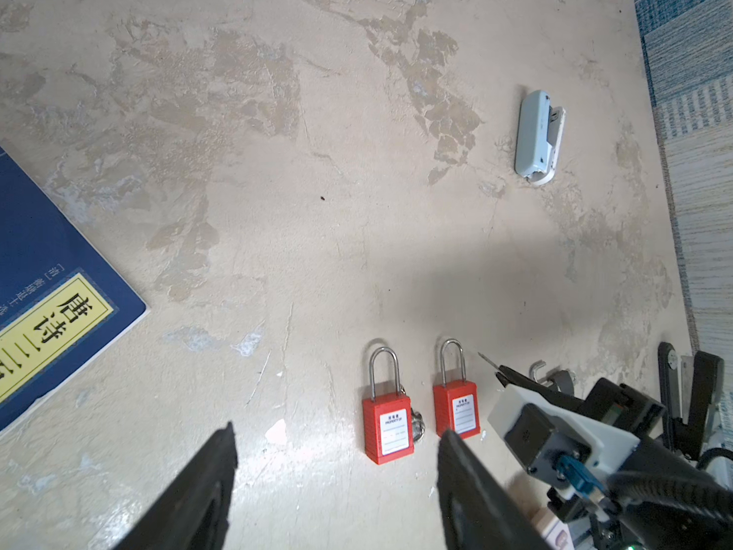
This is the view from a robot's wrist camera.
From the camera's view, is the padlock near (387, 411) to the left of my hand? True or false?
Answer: False
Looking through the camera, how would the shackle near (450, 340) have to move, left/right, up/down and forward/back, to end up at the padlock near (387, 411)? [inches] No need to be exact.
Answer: 3 inches to the left; 2 inches down; 2 inches back
